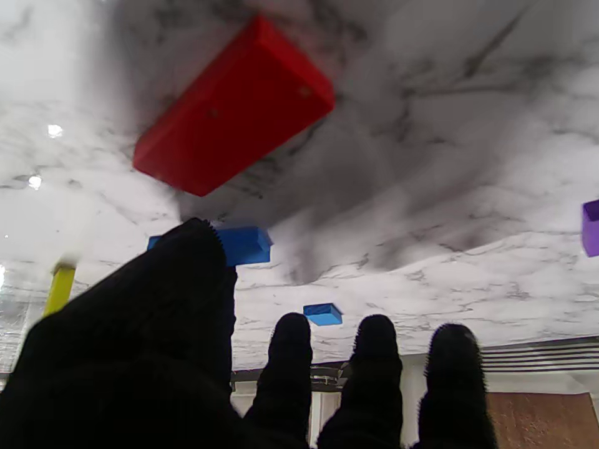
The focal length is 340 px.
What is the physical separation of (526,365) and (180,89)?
1.958 feet

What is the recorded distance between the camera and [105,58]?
5.8 cm

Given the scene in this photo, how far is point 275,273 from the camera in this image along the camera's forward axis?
0.17 meters

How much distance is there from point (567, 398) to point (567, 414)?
0.062 feet

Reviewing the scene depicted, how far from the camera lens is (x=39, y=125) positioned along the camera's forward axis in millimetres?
70

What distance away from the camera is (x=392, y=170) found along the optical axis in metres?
0.10

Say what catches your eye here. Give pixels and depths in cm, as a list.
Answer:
- red domino (232, 106): 6.2 cm

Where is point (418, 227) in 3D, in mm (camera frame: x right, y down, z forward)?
(43, 1, 130)

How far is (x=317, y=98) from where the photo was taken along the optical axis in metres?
0.06

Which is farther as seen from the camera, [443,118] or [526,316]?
[526,316]

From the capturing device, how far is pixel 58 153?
78 millimetres

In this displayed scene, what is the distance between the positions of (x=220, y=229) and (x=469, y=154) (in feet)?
0.26

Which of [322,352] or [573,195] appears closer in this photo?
[573,195]

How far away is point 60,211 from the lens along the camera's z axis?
0.337ft

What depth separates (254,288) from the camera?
0.627 feet

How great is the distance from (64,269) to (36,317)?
130 mm

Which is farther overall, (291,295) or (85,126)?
(291,295)

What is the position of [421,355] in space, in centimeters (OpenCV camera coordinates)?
(21.0, 22.9, 60.7)
